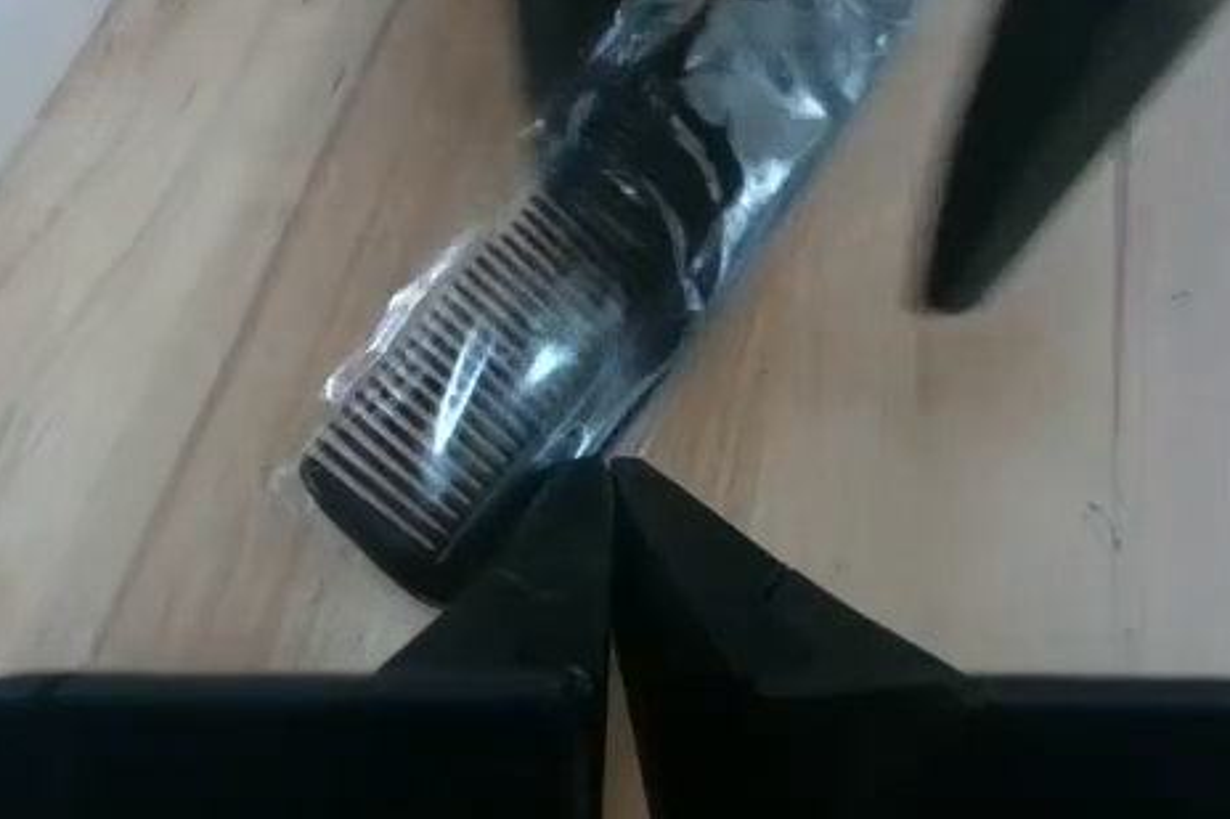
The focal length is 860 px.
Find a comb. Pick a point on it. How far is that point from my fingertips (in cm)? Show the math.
Where the fingertips would meet: pixel (620, 500), depth ≈ 11.0 cm
Comb: pixel (690, 125), depth ≈ 12.3 cm
Forward = object depth − fingertip depth = 12.3 − 11.0 = 1.3 cm
Right of the fingertips ≈ 1.1 cm
Down from the fingertips ≈ -5.1 cm
Straight-line distance = √(forward² + right² + down²) = √(1.3² + 1.1² + (-5.1)²) = 5.4 cm
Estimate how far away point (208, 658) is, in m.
0.11
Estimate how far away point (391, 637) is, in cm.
10.6
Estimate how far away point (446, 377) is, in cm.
10.9
